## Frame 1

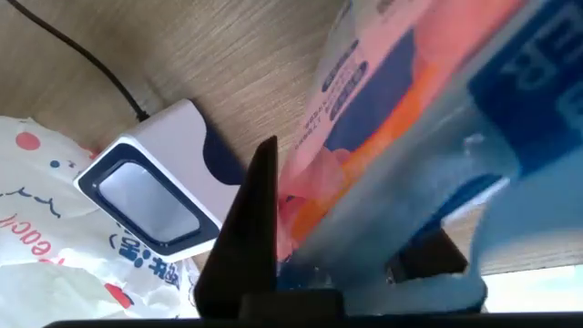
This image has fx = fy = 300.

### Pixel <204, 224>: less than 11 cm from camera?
no

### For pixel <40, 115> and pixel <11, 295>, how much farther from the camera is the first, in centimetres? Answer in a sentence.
My estimate is 8 cm.

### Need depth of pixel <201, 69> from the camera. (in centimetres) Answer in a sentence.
It's roughly 20 cm from the lens.

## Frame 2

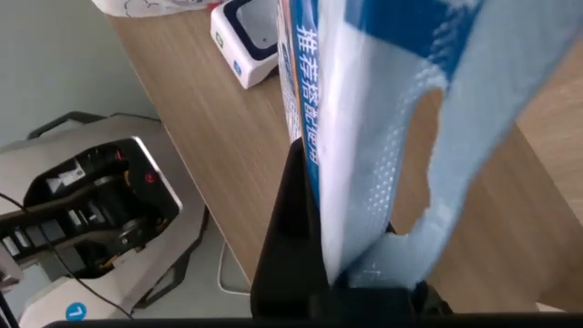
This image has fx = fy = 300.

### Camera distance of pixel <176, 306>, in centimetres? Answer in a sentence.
The camera is 97 cm from pixel <176, 306>.

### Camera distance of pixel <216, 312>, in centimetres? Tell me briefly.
Roughly 100 cm.

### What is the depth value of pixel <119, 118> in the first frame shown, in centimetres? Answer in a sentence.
It's about 26 cm away.

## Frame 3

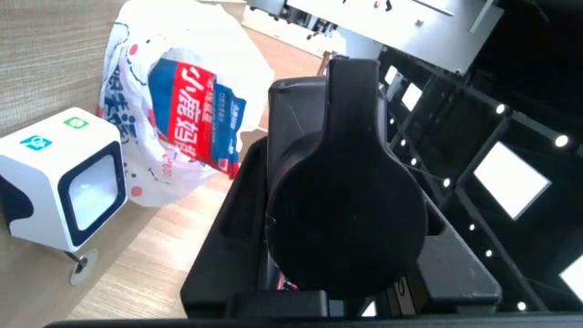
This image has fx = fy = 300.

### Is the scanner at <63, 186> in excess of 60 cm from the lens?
no

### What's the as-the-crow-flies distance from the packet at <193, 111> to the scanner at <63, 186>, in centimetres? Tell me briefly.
About 17 cm, straight-line.

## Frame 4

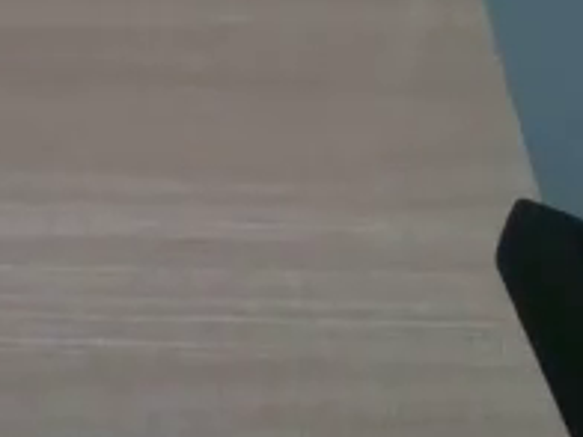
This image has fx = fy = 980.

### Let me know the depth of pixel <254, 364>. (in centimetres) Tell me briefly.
Estimated at 41 cm.

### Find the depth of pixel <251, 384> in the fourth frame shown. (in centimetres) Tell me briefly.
About 41 cm from the camera.

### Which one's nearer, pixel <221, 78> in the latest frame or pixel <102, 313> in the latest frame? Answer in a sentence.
Pixel <102, 313> in the latest frame is the nearer one.

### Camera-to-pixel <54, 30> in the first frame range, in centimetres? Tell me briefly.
Depth: 24 cm.

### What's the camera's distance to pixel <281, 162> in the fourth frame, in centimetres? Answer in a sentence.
I'd estimate 48 cm.

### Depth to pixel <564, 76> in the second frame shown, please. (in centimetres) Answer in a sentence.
It's roughly 37 cm from the lens.

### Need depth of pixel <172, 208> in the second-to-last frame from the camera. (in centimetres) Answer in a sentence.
The camera is 71 cm from pixel <172, 208> in the second-to-last frame.

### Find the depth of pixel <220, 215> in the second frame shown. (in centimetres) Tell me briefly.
Approximately 36 cm.

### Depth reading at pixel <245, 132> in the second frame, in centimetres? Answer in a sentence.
Pixel <245, 132> in the second frame sits about 38 cm away.

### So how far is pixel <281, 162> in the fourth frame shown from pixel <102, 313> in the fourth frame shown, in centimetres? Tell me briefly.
Estimated: 12 cm.

